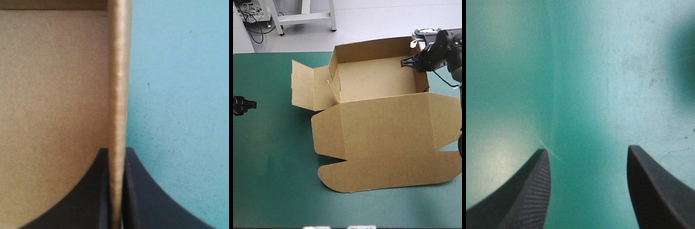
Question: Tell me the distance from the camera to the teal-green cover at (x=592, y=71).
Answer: 30.4 cm.

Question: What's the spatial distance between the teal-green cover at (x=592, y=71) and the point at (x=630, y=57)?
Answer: 5.3 cm.

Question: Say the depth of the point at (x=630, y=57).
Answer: 30.2 cm.

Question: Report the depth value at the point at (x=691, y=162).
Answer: 28.8 cm.

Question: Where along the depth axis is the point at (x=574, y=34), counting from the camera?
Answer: 30.9 cm.

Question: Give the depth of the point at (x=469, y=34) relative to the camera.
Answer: 31.9 cm.

